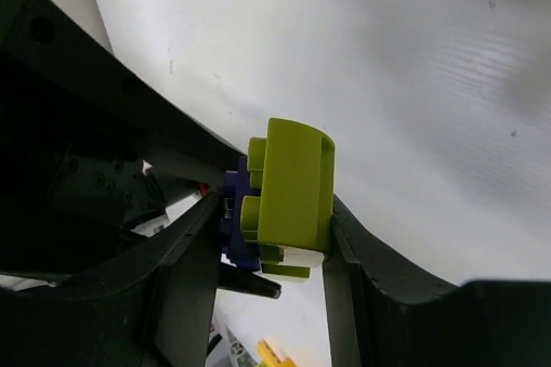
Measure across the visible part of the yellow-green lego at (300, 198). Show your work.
Physical size ≈ 1.9 cm
Edge pixels: (259, 195), (333, 201)
Size in pixels = √((333 - 259)² + (201 - 195)²) = 74 px
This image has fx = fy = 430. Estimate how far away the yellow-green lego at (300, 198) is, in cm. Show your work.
Depth = focal length · physical size / size in pixels = 430 · 1.9 / 74 = 11.0 cm
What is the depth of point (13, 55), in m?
0.118
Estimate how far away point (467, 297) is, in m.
0.033
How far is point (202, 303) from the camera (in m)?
0.107
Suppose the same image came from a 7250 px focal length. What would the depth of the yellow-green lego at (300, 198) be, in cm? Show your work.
Depth = focal length · physical size / size in pixels = 7250 · 1.9 / 74 = 186.1 cm
